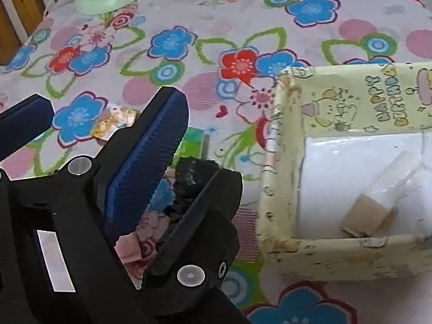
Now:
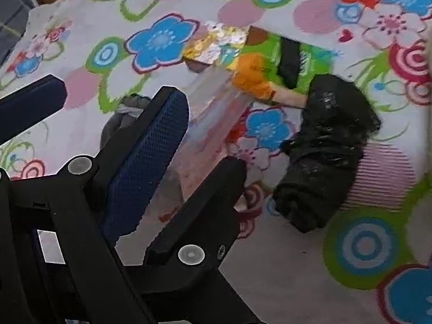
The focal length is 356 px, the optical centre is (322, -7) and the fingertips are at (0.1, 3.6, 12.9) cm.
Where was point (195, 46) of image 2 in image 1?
[100, 127]
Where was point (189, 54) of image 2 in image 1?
[96, 133]
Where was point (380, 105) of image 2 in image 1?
[243, 175]
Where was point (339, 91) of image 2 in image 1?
[197, 171]
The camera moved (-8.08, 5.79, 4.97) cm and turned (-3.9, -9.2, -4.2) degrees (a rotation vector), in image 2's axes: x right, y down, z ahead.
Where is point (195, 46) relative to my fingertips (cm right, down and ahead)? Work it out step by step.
Match in image 1: (100, 127)
Lens distortion: too large to triangulate
Estimated depth ≈ 29.9 cm
Right of the camera ≈ -11.3 cm
Down from the camera ≈ 4.7 cm
Offset = (right, down, depth) - fingertips = (-11.3, 4.7, 29.9) - (0.1, 3.6, 12.9) = (-11.4, 1.1, 17.0) cm
Between the fingers? no
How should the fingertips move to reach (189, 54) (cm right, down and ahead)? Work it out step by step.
Match in image 1: (96, 133)
Lens distortion: too large to triangulate
Estimated depth ≈ 29.5 cm
Right of the camera ≈ -11.7 cm
Down from the camera ≈ 5.4 cm
Offset = (right, down, depth) - fingertips = (-11.7, 5.4, 29.5) - (0.1, 3.6, 12.9) = (-11.8, 1.8, 16.6) cm
Between the fingers? no
